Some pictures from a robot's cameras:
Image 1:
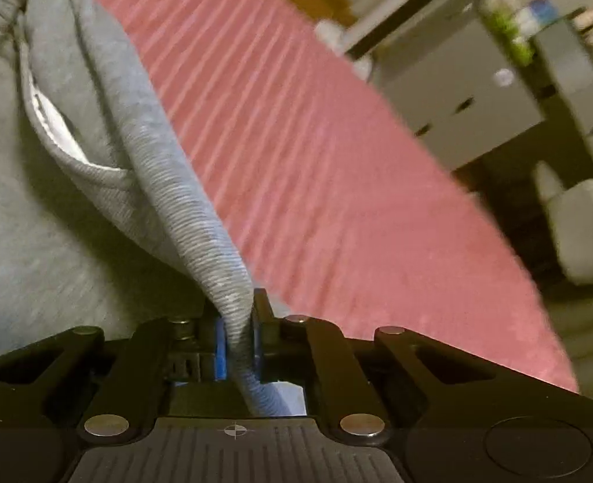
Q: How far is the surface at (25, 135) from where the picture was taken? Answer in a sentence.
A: Along the camera's viewing axis, the surface at (25, 135) is 16.7 cm out.
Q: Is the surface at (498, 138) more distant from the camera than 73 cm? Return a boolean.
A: true
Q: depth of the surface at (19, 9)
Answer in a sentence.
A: The surface at (19, 9) is at a depth of 16.5 cm.
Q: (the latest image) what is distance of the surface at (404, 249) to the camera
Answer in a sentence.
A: The surface at (404, 249) lies at roughly 35.0 cm from the camera.
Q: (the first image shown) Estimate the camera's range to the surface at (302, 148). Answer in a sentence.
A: The picture puts the surface at (302, 148) at a depth of 30.4 cm.
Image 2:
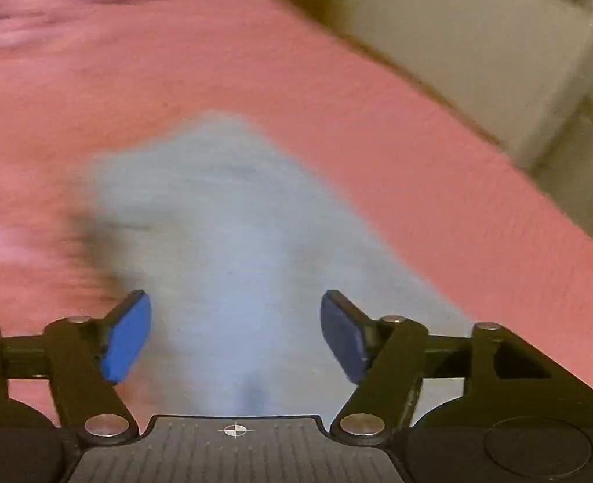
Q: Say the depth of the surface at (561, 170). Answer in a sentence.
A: The distance from the camera to the surface at (561, 170) is 133.0 cm.
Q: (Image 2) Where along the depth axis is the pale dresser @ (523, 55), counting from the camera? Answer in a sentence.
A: The pale dresser @ (523, 55) sits 152.7 cm from the camera.
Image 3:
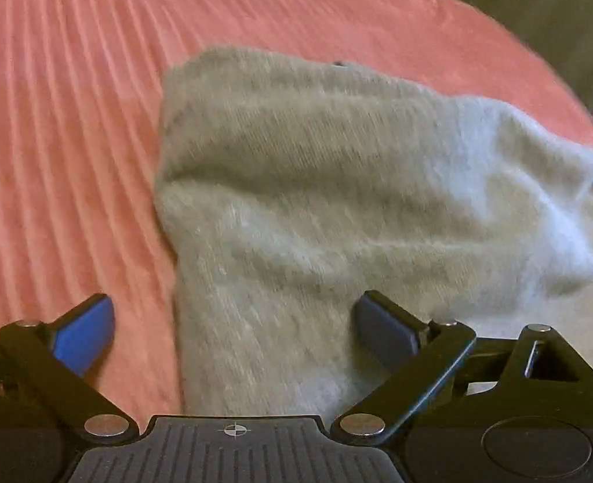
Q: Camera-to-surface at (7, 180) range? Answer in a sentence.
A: The surface at (7, 180) sits 14.3 cm from the camera.
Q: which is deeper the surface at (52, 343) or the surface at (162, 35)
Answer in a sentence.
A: Checking the surface at (52, 343) against the surface at (162, 35), the farther from the camera turns out to be the surface at (162, 35).
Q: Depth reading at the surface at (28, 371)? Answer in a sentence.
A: The distance from the camera to the surface at (28, 371) is 7.0 cm.
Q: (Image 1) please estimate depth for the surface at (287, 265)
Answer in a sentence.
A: The picture puts the surface at (287, 265) at a depth of 26.3 cm.
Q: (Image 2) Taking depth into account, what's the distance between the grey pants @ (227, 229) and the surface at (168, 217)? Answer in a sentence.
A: The distance separating the grey pants @ (227, 229) and the surface at (168, 217) is roughly 3.8 cm.
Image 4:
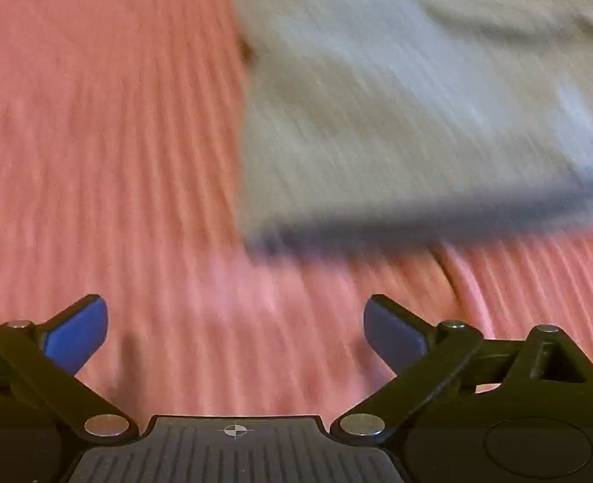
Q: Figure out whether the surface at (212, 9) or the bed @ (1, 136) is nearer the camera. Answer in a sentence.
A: Comparing the bed @ (1, 136) with the surface at (212, 9), the nearer to the camera is the bed @ (1, 136).
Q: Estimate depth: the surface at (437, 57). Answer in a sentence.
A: The estimated depth of the surface at (437, 57) from the camera is 22.3 cm.
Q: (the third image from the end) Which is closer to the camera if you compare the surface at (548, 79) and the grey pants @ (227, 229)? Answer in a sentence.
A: For the surface at (548, 79) versus the grey pants @ (227, 229), closer to the camera is the grey pants @ (227, 229).
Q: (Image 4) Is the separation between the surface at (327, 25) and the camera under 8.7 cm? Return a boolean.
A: false
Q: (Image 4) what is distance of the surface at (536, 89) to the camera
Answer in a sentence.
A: The camera sees the surface at (536, 89) at a depth of 20.6 cm.
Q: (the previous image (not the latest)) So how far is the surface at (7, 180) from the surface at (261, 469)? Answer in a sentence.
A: A straight line from the surface at (7, 180) to the surface at (261, 469) would be 15.1 cm long.
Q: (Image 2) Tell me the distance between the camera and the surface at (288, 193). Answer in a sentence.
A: The camera sees the surface at (288, 193) at a depth of 30.7 cm.
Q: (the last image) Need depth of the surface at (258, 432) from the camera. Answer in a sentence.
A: The picture puts the surface at (258, 432) at a depth of 6.4 cm.
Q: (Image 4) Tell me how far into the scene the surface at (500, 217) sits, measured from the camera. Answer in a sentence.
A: Looking through the camera, the surface at (500, 217) is about 20.5 cm away.
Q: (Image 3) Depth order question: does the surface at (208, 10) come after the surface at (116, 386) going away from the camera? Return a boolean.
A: true
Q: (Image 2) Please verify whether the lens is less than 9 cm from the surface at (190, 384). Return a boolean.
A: false
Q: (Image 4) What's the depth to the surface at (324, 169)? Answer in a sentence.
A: The estimated depth of the surface at (324, 169) from the camera is 18.8 cm.
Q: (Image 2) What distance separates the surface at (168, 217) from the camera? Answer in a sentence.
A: Relative to the camera, the surface at (168, 217) sits at a depth of 24.1 cm.
